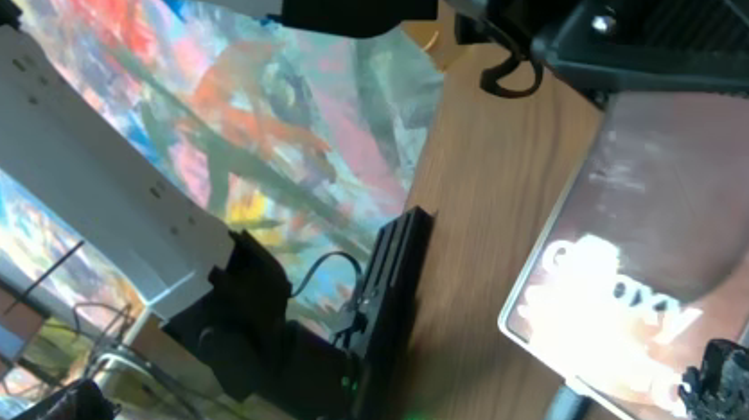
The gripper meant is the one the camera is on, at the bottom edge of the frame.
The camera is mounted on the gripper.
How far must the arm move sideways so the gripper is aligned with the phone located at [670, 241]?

right: 8.3 centimeters

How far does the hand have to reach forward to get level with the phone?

7.4 centimeters

